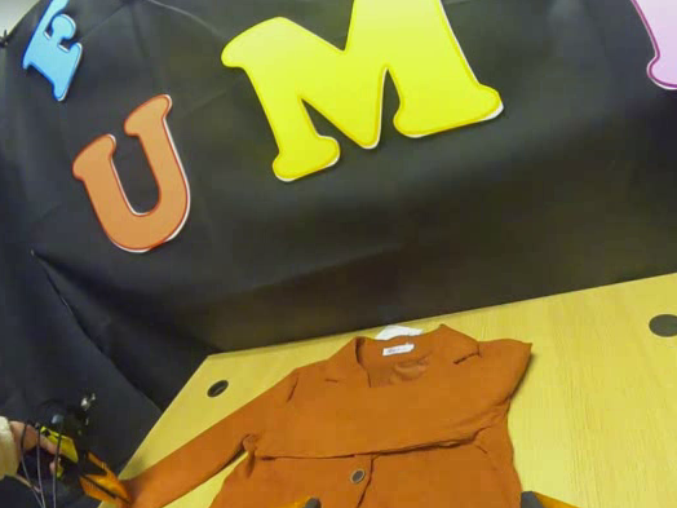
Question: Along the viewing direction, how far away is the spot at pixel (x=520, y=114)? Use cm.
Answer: 50.7

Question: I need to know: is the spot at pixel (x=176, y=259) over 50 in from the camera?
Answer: no

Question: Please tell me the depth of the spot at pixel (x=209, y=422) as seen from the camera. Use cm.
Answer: 71.7

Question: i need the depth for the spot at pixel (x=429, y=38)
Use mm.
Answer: 496

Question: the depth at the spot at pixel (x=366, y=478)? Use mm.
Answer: 428

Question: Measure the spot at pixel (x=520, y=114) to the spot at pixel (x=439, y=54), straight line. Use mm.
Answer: 145

